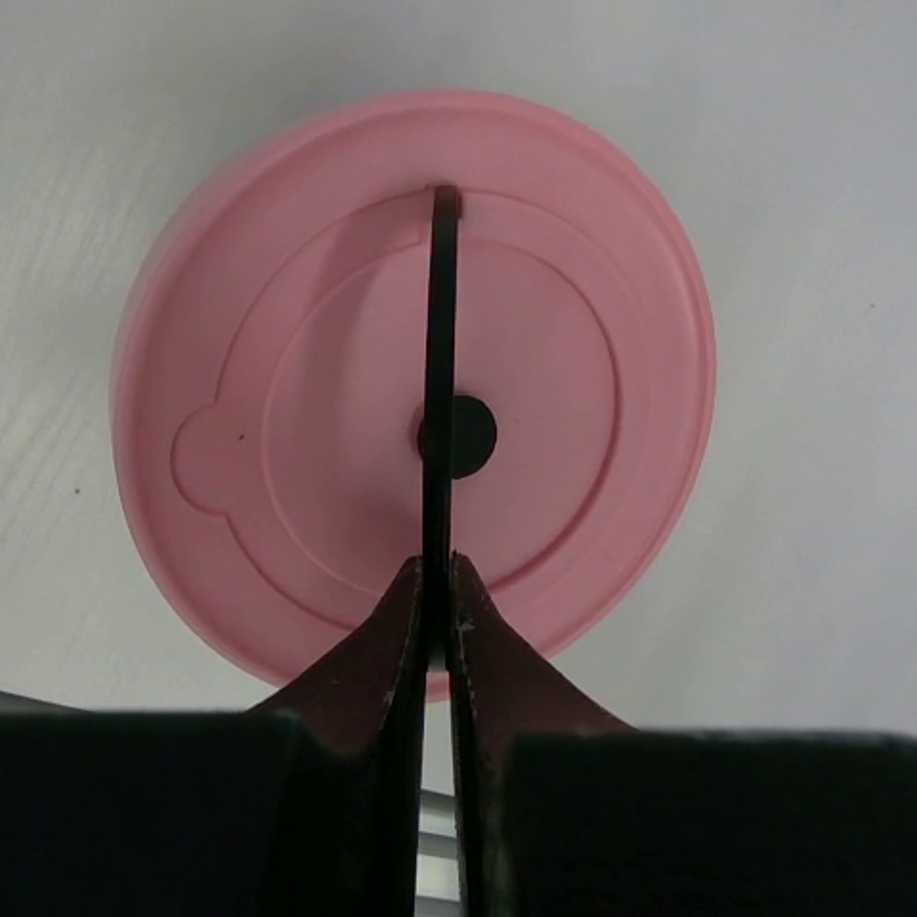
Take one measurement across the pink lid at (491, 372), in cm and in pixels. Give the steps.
Actual size ≈ 12.3 cm
Edge pixels: (114, 412), (712, 349)
Apparent size = sqrt((712 - 114)^2 + (412 - 349)^2) = 601 px
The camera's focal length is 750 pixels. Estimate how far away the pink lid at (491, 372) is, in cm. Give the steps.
Distance from the camera = focal length * actual size / apparent size = 750 * 12.3 / 601 = 15.3 cm
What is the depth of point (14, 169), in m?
0.19
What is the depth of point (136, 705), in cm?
24.6
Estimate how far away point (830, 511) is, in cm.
32.0
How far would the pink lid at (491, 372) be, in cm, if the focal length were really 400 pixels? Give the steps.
Distance from the camera = focal length * actual size / apparent size = 400 * 12.3 / 601 = 8.2 cm
